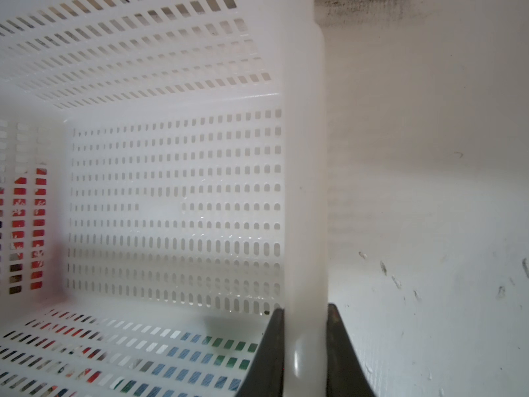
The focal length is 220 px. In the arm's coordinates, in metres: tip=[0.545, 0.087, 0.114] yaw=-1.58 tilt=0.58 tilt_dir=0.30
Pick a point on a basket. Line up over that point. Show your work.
Basket: at (153, 135)
Going straight down, the gripper lands at: (297, 323)
Gap right in the picture ≈ -0.169 m
Gap up in the picture ≈ 0.118 m
Picture right, in the arm's axes = (cos(yaw), sin(yaw)) = (cos(-1.58), sin(-1.58)) = (-0.009, -1.000)
Picture up, in the arm's axes = (-sin(yaw), cos(yaw)) = (1.000, -0.009)
Move = gap right × picture right + gap up × picture up = -0.169 × (-0.009, -1.000) + 0.118 × (1.000, -0.009) = (0.120, 0.168) m
Goal = tip + move = (0.545, 0.087) + (0.120, 0.168) = (0.665, 0.255) m
Distance to move = √(0.120² + 0.168²) = 0.206 m
Lined up before the move (within 0.02 m)? 0.206 ≥ 0.02, so no
